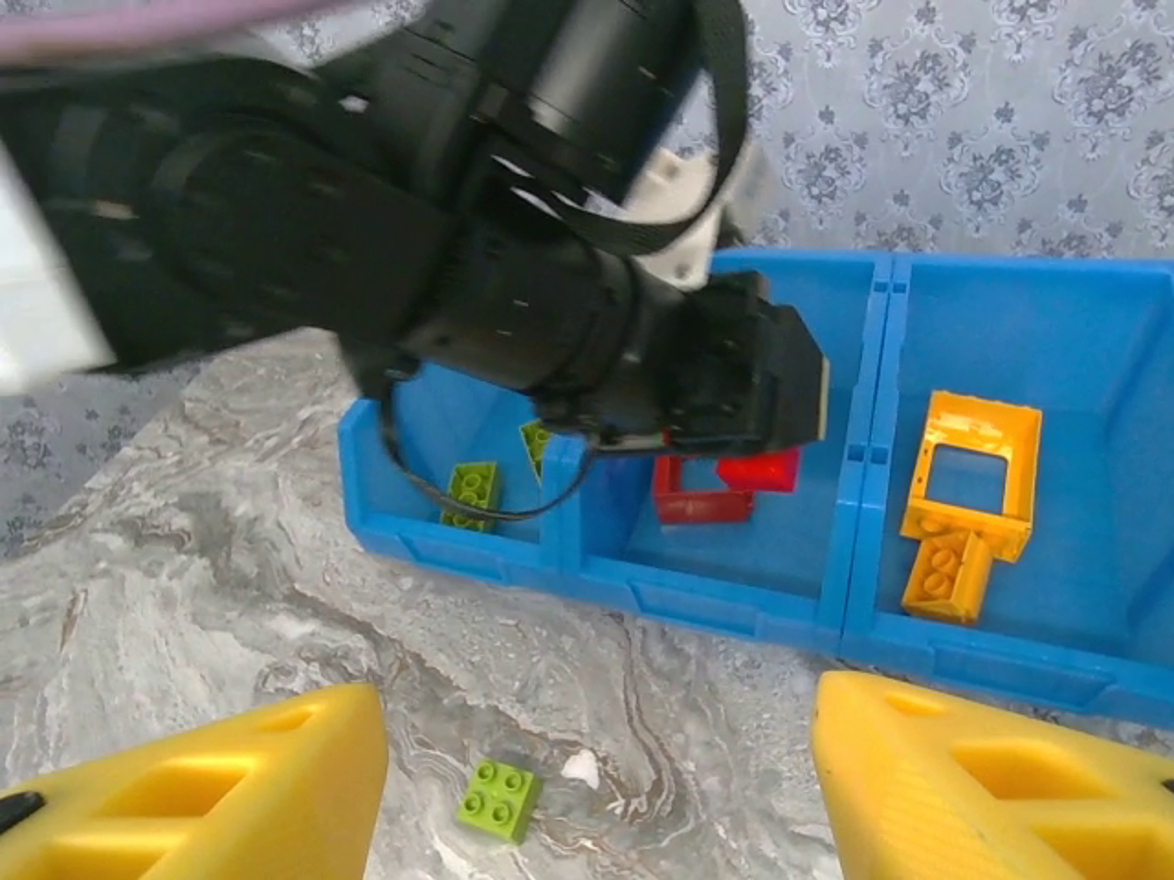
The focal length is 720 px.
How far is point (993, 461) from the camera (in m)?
0.456
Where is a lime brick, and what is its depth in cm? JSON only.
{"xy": [499, 800], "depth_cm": 36.1}
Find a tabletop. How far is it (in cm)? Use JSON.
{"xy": [222, 552], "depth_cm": 54.0}
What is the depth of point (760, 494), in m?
0.476
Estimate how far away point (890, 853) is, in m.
0.072
